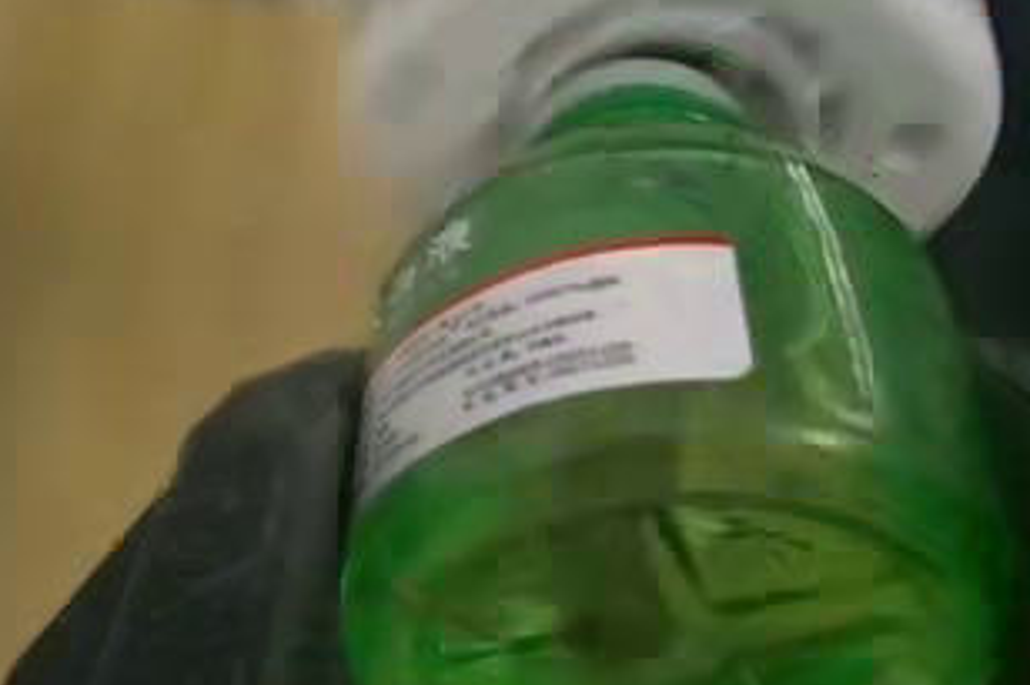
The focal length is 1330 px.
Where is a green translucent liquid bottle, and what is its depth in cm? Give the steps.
Position in the image: (680, 542)
Edges: (366, 429), (978, 429)
Size in pixels = 978 - 366 = 612 px
Real size ≈ 3.5 cm
Distance = focal length · real size / size in pixels = 1330 · 3.5 / 612 = 7.6 cm
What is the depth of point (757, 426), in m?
0.068
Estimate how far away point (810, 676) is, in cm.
8.0
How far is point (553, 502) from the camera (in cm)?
6.9
